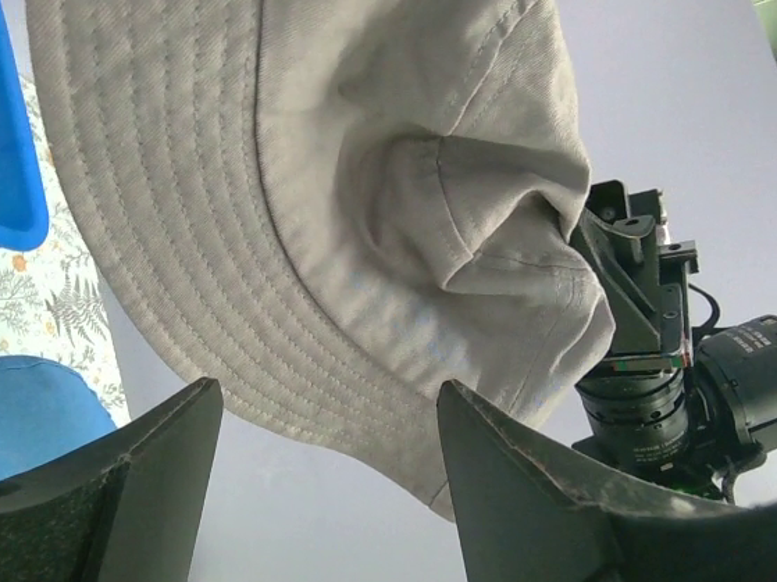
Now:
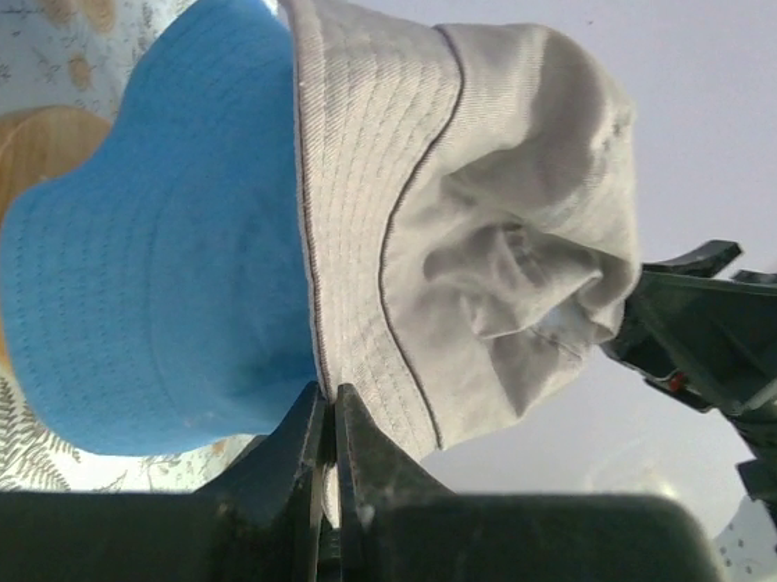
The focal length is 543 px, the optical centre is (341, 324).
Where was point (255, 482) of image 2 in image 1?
on the gripper
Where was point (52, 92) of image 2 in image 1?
out of view
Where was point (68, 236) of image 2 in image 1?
out of view
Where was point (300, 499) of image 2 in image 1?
on the gripper
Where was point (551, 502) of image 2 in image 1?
on the gripper
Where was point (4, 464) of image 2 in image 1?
out of view
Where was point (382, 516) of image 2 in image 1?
on the gripper
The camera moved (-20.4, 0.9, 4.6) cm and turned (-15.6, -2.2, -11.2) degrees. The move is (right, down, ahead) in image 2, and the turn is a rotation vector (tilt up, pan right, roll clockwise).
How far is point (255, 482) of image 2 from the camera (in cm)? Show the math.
Same point in image 1: it moves with the camera, so can't triangulate
Depth by eye ≈ 8.1 cm
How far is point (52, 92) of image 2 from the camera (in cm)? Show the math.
Same point in image 1: out of view, so can't triangulate
Depth by eye ≈ 29.6 cm
